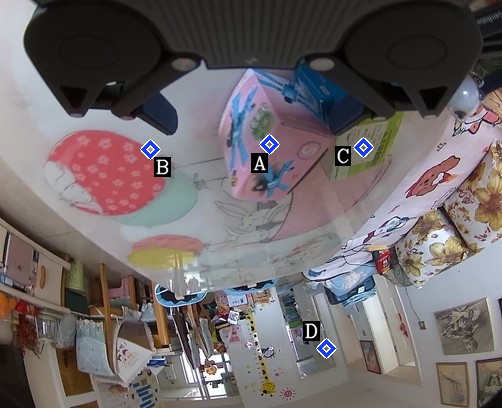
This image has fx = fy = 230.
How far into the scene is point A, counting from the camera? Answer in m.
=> 0.120m
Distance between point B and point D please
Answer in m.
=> 4.213m
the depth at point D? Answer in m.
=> 3.113m
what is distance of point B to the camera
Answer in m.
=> 0.187m
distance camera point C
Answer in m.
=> 0.173m
